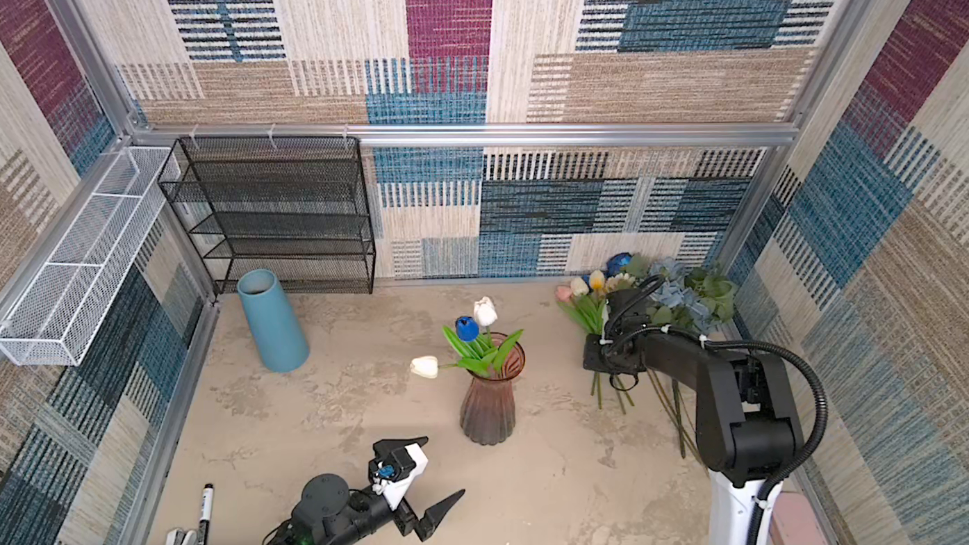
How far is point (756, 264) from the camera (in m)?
1.14
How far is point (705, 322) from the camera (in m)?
1.08
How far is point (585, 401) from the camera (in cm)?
103.4
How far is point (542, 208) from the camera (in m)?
1.14
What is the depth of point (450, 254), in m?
1.23
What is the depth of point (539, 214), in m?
1.15
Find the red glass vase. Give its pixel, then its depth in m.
(487, 416), 1.029 m
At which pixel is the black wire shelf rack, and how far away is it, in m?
(292, 212), 1.127 m
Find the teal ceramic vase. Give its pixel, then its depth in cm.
(284, 347), 105.0 cm
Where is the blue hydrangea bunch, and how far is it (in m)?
(683, 295), 1.083 m
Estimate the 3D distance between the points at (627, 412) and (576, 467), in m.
0.16
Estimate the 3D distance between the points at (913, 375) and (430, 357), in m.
0.69
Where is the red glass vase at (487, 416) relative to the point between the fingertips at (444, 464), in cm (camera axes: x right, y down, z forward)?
8.4, -3.1, 25.0
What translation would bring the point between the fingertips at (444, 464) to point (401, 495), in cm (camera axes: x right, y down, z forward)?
-5.6, 1.8, -9.2
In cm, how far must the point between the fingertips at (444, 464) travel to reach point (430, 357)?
15.9
